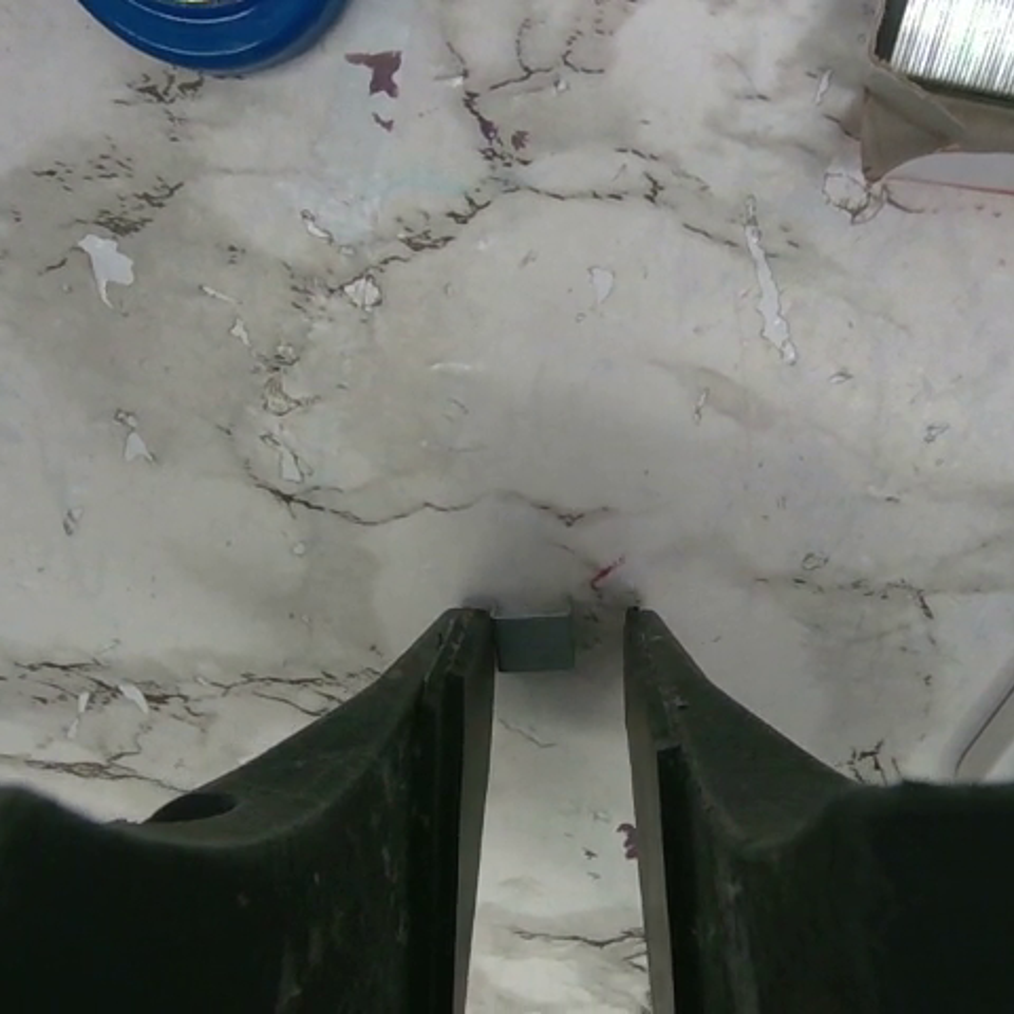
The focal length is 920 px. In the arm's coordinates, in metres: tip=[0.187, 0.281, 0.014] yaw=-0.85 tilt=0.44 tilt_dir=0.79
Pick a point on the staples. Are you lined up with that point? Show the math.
Staples: pixel (533, 641)
Where the gripper would land: (556, 628)
Gap right in the picture ≈ -0.004 m
Gap up in the picture ≈ -0.003 m
Picture right, in the arm's axes = (cos(yaw), sin(yaw)) = (cos(-0.85), sin(-0.85)) = (0.660, -0.751)
Picture up, in the arm's axes = (-sin(yaw), cos(yaw)) = (0.751, 0.660)
Move = gap right * picture right + gap up * picture up = -0.004 * (0.660, -0.751) + (-0.003) * (0.751, 0.660) = (-0.005, 0.001) m
Goal = tip + move = (0.187, 0.281) + (-0.005, 0.001) = (0.182, 0.282) m
Length of the move = sqrt((-0.005)^2 + 0.001^2) = 0.005 m
Lined up (within 0.02 m)? 0.005 < 0.02, so yes
